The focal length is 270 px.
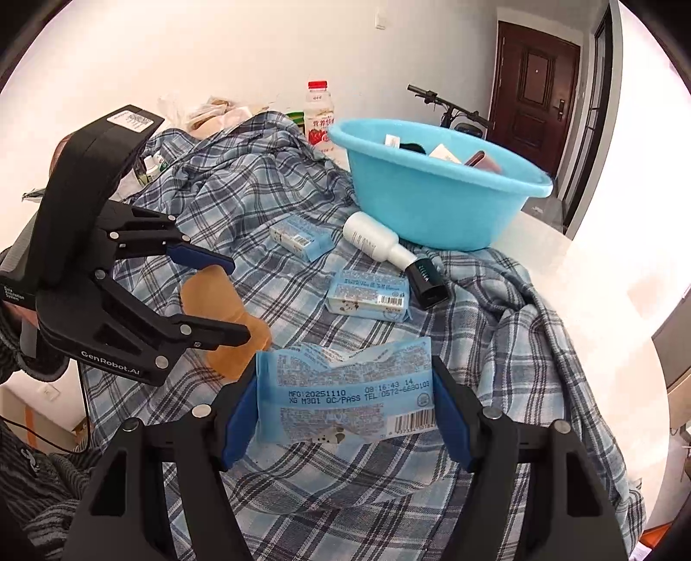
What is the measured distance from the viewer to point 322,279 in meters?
0.29

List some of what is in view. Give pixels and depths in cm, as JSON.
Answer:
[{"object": "blue tissue pack", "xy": [346, 395], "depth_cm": 8.8}]

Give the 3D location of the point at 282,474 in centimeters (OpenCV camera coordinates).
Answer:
(-4.4, 13.1, 15.1)

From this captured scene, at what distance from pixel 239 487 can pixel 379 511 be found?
0.10 m

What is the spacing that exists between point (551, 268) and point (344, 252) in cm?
30.4

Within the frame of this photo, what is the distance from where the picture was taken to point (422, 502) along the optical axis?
0.13m

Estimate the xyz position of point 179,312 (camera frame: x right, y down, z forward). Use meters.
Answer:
(-0.173, 0.024, 0.239)

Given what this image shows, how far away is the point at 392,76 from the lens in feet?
3.74

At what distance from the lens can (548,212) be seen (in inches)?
76.12

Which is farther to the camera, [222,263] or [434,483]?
[222,263]

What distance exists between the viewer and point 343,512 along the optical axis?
0.13 metres

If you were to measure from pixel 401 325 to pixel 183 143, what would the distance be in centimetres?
61.9

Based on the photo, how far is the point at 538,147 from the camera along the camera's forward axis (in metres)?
2.61

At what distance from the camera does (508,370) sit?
176 mm

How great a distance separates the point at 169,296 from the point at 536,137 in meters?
4.27

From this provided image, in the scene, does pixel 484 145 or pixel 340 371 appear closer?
pixel 340 371

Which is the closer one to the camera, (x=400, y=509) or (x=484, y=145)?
(x=400, y=509)

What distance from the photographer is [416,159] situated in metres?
0.20
